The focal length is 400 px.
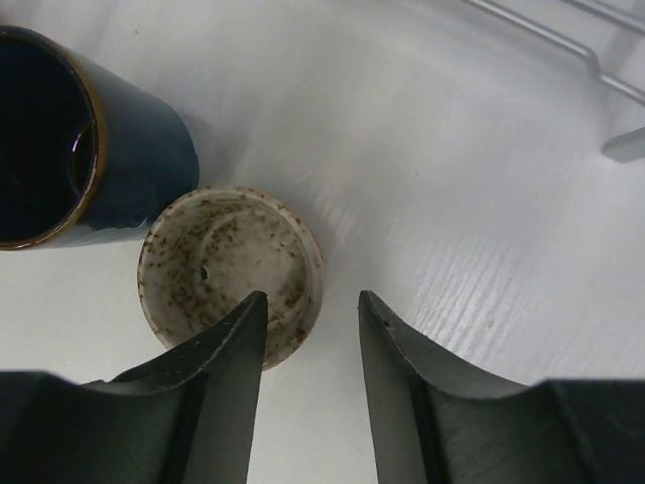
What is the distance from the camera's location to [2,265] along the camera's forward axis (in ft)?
0.67

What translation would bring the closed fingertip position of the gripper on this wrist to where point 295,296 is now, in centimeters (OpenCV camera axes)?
(-0.8, 0.3, 2.9)

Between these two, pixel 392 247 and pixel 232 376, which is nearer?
pixel 232 376

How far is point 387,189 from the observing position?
6.97 inches

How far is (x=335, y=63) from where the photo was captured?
176mm

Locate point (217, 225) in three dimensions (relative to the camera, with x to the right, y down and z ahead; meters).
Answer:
(-0.048, -0.009, 0.180)

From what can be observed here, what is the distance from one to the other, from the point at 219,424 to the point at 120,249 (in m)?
0.15

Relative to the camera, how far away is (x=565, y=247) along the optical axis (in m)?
0.17

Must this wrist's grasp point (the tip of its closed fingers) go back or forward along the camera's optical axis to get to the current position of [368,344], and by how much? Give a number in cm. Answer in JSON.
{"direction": "back", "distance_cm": 3.2}

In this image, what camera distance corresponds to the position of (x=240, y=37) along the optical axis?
0.18 m

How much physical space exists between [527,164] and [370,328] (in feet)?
0.36

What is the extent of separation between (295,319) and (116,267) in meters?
0.10

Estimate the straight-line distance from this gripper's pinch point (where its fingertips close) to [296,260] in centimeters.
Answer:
3.2

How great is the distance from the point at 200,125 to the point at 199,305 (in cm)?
8.4

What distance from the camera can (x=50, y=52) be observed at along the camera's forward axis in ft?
0.35

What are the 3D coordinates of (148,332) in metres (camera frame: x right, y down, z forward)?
(-0.086, 0.043, 0.196)

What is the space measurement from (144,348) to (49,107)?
0.379ft

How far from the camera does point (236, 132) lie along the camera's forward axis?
0.18 metres

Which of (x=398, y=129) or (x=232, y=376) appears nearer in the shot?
(x=232, y=376)

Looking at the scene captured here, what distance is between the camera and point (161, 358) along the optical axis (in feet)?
0.28

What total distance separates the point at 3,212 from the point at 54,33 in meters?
0.12

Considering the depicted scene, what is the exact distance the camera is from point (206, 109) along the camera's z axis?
0.606 feet

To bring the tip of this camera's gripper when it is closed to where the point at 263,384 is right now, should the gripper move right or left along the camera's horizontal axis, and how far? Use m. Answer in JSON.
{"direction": "left", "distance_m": 0.025}

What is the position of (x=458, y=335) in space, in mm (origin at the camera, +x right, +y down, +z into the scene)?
(61, 40, 177)

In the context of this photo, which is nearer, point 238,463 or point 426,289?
point 238,463
